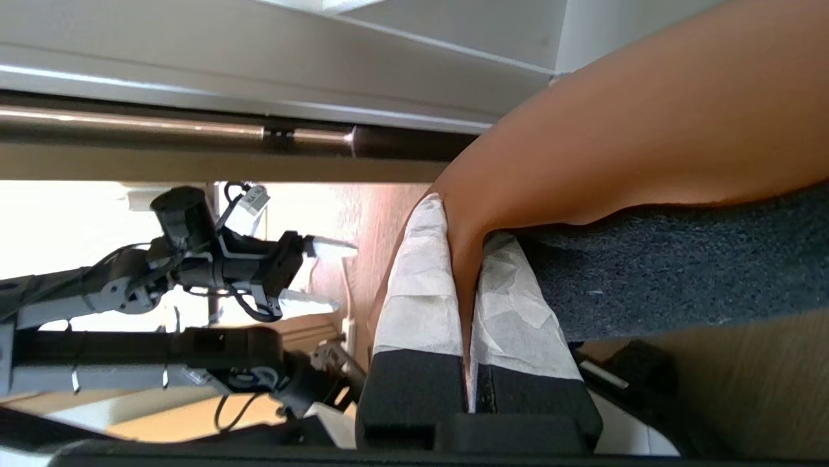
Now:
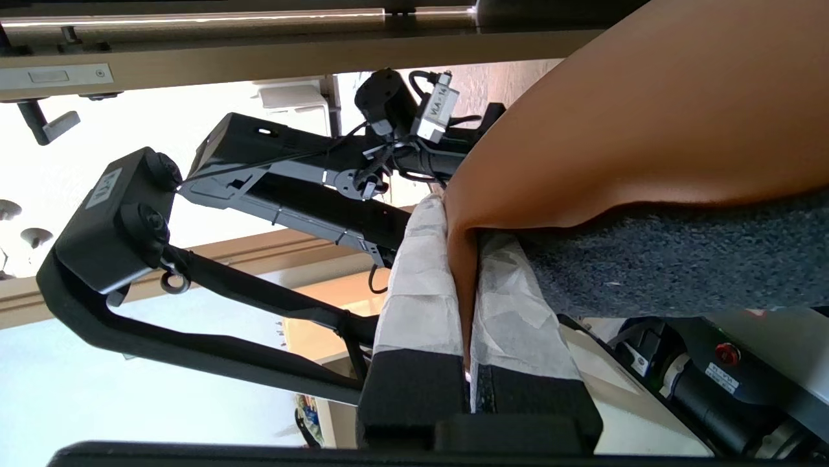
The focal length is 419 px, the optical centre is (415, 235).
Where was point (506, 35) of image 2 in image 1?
[377, 162]
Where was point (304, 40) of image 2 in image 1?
[175, 148]
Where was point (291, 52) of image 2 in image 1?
[158, 158]
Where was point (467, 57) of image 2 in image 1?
[343, 177]
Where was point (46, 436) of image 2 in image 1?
out of view
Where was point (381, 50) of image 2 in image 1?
[256, 165]
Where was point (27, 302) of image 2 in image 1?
out of view
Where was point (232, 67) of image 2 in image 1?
[85, 166]
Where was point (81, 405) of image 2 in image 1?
out of view
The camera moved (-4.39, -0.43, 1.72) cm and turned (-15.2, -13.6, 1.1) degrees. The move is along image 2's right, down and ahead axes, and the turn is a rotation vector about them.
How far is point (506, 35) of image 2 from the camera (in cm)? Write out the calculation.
In image 1: (377, 162)
Lens distortion: small
With the camera's turn undone = (377, 162) rotated by (15.2, 13.6, -1.1) degrees = (476, 37)
Disparity in x = 476 - 506 = -30 px
Pixels from centre = 476 - 415 = 61 px
Depth = (focal length × move right - pixels from centre × move ahead) / disparity = (419 × (-4.39) - 61 × 1.72) / (-30) = (-1839.41 - 104.92) / (-30) = -1944.33 / (-30) = 64.8 cm
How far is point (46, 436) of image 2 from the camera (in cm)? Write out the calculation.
In image 1: out of view, so can't triangulate
Estimated depth ≈ 132.6 cm
